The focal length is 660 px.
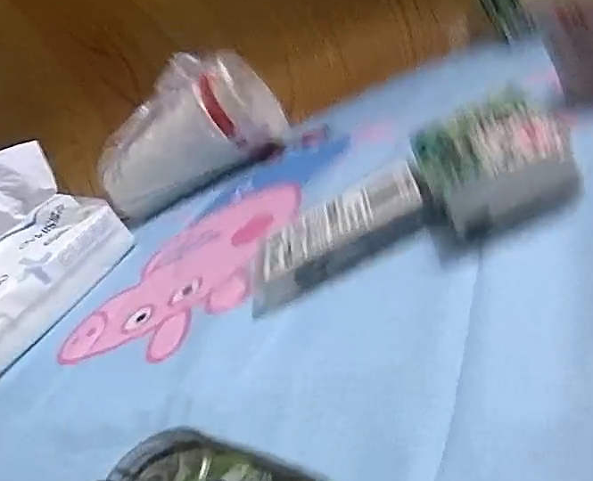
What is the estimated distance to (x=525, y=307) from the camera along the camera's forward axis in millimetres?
195

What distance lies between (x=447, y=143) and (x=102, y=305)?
0.260m

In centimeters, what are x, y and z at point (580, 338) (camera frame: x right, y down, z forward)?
(8.0, 2.4, 17.1)

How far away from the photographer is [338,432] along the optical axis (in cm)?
19.6

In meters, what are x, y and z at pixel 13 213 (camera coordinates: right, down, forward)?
(-0.222, -0.026, 0.492)

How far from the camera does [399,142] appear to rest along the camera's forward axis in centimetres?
37.8

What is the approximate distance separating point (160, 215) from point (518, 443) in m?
0.439

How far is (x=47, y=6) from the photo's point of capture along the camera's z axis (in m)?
0.627

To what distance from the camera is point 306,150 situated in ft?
1.555

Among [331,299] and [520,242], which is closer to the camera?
[520,242]

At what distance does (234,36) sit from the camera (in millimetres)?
599

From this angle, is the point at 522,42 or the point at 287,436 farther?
the point at 522,42

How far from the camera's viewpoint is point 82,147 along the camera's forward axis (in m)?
0.720

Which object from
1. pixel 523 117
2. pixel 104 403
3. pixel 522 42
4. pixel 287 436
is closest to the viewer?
pixel 287 436

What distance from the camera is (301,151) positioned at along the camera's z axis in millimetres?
478

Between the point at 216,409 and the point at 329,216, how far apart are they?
111mm

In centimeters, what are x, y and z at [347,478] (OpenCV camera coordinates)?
(1.6, 6.6, 17.7)

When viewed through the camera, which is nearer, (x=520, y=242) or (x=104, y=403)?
(x=520, y=242)

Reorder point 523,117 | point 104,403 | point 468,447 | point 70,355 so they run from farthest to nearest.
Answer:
point 70,355, point 104,403, point 523,117, point 468,447

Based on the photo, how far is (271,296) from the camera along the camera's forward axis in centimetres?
29.3

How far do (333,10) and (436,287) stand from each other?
0.391 metres

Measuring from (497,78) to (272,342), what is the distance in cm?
23.5

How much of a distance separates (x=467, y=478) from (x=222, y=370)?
0.135 m
